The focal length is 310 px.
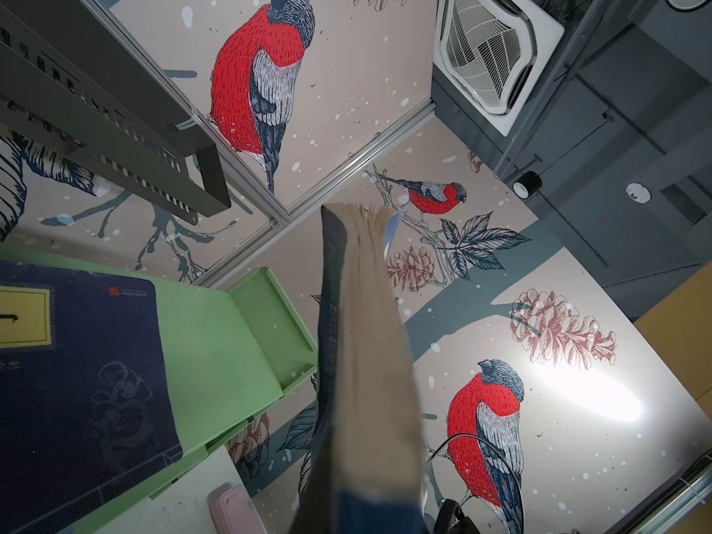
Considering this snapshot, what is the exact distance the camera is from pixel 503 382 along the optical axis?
29.62 inches

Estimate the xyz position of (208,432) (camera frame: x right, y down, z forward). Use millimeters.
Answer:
(-146, 153, 318)

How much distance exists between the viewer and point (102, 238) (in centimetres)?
59.2

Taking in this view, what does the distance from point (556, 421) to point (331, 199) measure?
0.753m

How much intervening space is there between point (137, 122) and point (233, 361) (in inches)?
12.80

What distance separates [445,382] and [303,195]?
587mm

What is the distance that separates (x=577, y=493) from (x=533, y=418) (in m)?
0.166

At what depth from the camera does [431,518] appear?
64 mm

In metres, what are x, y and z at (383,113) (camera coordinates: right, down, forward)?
(0.072, -0.381, 0.828)

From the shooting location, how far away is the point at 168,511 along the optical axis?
0.546 metres

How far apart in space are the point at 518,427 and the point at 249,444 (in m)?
0.657

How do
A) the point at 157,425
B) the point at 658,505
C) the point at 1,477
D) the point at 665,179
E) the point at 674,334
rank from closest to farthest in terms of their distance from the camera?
the point at 1,477, the point at 157,425, the point at 658,505, the point at 674,334, the point at 665,179

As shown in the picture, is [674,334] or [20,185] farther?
[674,334]

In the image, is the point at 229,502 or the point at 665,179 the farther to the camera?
the point at 665,179

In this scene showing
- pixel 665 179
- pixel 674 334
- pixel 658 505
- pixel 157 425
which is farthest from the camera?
pixel 665 179

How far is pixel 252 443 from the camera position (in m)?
0.823

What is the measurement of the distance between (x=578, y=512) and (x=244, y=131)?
3.376 feet

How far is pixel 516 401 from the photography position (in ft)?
2.440

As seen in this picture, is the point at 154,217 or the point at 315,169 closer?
the point at 154,217

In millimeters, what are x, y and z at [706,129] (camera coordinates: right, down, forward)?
(1708, -629, 1529)

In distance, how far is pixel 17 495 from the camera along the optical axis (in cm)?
14.3

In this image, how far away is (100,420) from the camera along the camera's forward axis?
0.624ft

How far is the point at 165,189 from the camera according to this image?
37.7 cm
